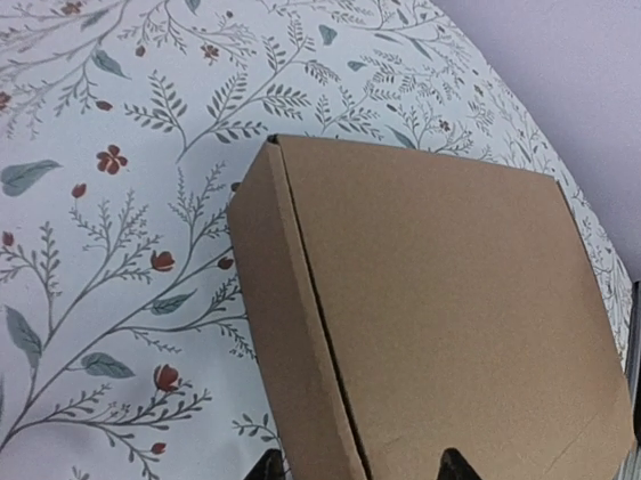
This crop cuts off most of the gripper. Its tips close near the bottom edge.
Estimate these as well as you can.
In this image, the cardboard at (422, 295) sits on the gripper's right.
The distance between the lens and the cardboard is 16 centimeters.
